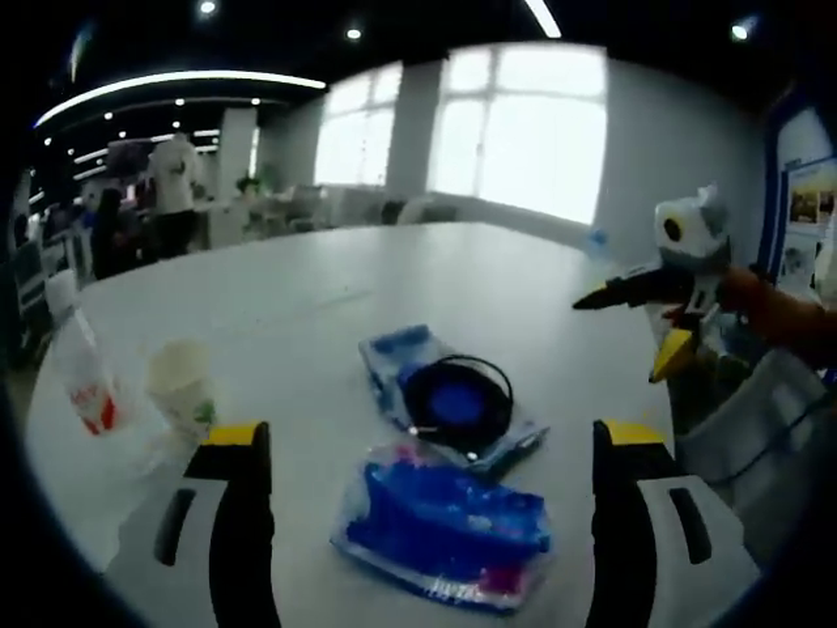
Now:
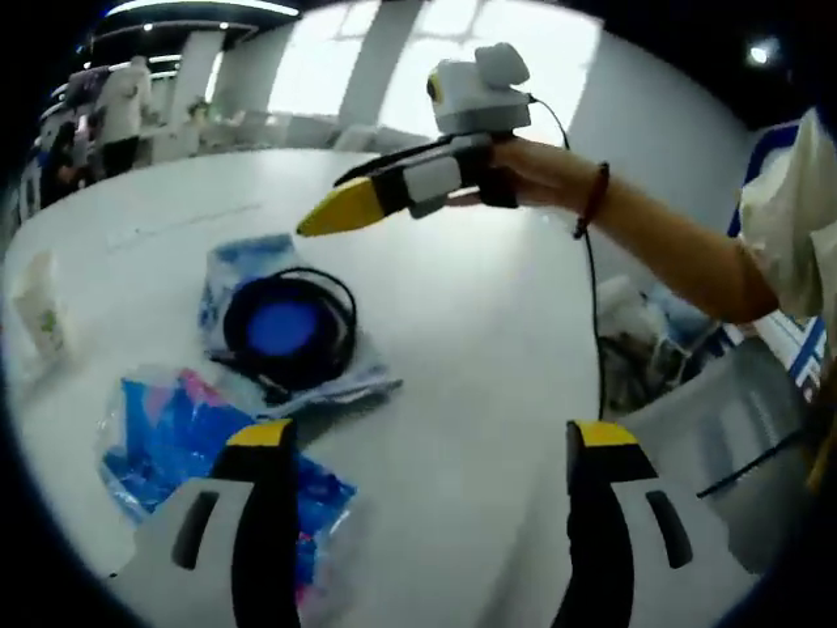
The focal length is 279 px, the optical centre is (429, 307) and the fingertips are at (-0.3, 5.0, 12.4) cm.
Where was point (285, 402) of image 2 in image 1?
[483, 456]
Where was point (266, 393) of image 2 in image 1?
[464, 452]
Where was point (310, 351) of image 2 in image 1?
[486, 417]
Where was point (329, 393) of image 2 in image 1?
[513, 443]
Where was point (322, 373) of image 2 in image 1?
[496, 431]
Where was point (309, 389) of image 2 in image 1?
[493, 444]
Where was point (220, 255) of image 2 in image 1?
[375, 348]
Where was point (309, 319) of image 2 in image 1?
[477, 395]
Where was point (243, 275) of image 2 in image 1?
[403, 363]
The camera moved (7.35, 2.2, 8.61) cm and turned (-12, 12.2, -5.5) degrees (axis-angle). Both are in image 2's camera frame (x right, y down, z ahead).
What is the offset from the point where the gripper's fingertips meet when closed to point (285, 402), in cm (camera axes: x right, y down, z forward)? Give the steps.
In image 1: (483, 456)
Lens distortion: too large to triangulate
Depth by eye ≈ 14.2 cm
Right of the camera ≈ -8.5 cm
Down from the camera ≈ 5.6 cm
Offset = (right, down, depth) - fingertips = (-8.5, 5.6, 14.2) - (-0.3, 5.0, 12.4) = (-8.2, 0.6, 1.8) cm
Between the fingers? no
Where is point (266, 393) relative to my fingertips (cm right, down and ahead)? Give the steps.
In image 1: (464, 452)
Lens distortion: too large to triangulate
Depth by eye ≈ 14.2 cm
Right of the camera ≈ -9.9 cm
Down from the camera ≈ 5.2 cm
Offset = (right, down, depth) - fingertips = (-9.9, 5.2, 14.2) - (-0.3, 5.0, 12.4) = (-9.6, 0.2, 1.8) cm
Between the fingers? no
